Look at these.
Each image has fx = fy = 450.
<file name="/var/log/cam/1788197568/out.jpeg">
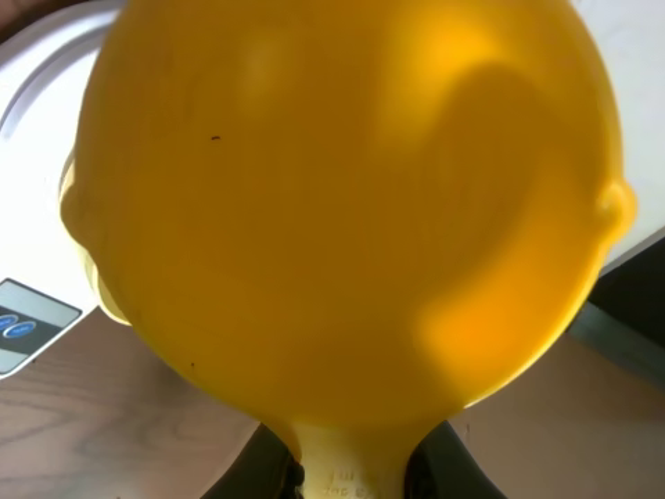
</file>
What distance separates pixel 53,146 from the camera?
About 195mm
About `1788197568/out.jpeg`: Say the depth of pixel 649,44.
About 358mm
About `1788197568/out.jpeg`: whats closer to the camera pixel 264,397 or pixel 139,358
Pixel 264,397
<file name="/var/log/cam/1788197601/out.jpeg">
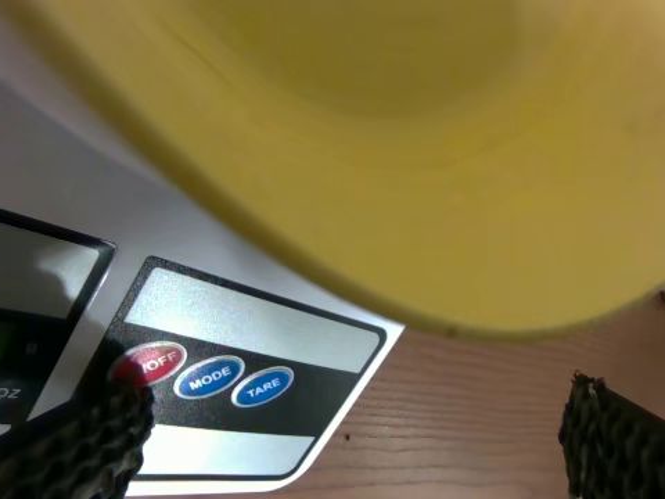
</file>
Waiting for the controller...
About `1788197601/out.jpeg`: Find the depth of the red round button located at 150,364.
About 96mm
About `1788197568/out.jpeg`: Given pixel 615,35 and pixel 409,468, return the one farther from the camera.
Pixel 615,35
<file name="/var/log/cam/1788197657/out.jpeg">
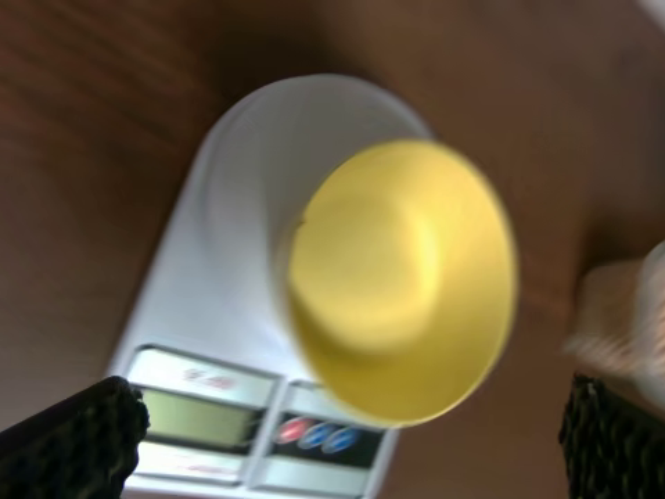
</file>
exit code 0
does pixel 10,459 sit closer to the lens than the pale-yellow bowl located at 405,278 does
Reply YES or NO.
YES
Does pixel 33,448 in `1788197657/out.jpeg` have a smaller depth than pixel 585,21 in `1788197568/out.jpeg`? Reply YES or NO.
YES
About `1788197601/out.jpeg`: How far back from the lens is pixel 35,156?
About 70mm
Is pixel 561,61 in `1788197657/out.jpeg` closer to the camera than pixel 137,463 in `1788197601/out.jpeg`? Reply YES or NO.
NO
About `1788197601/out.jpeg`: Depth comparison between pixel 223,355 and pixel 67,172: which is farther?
Pixel 223,355
